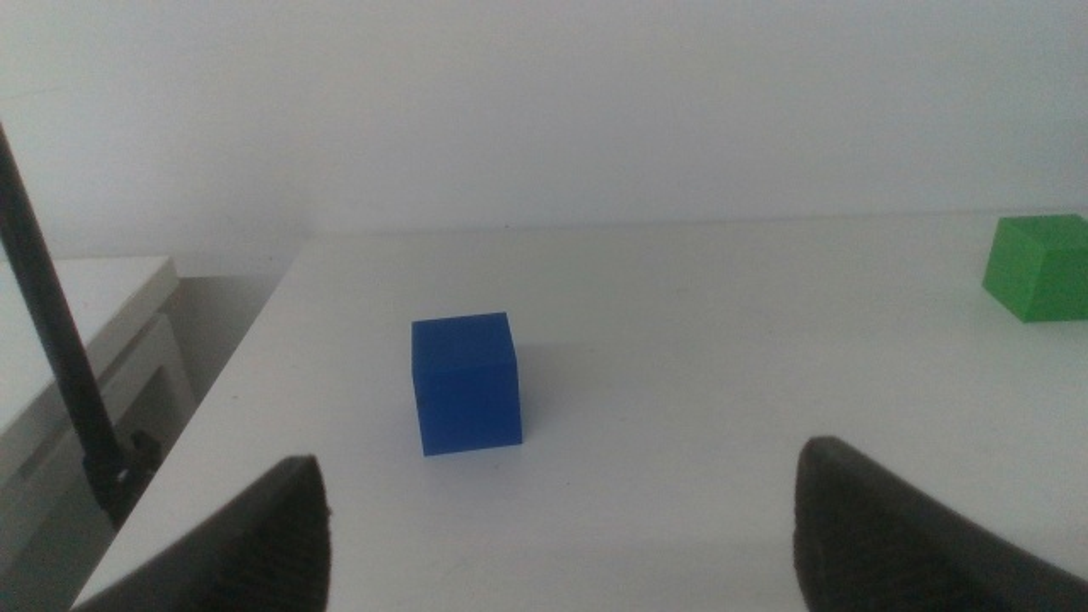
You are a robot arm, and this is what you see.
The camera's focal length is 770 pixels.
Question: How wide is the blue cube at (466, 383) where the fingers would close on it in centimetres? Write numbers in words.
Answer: Five centimetres

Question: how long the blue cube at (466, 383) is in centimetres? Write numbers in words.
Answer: Seven centimetres

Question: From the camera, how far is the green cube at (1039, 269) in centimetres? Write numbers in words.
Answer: Forty-six centimetres

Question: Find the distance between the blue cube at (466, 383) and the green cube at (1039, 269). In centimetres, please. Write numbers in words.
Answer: Thirty-five centimetres

